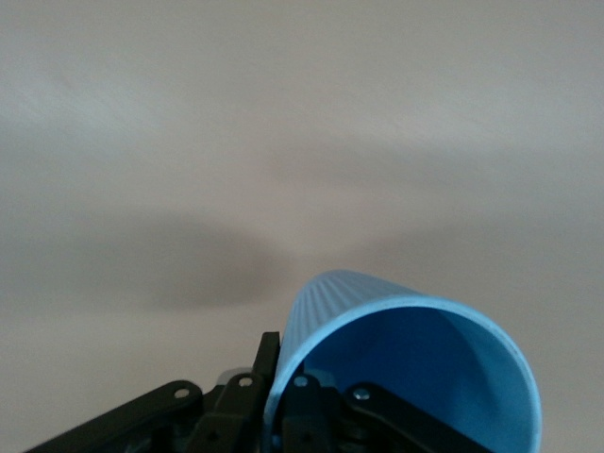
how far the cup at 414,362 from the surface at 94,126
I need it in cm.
About 25.2 centimeters, straight-line.
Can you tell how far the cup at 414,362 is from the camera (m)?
It's about 0.191 meters away.
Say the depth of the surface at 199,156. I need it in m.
Its depth is about 0.261 meters.
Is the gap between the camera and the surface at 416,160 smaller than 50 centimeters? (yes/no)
yes
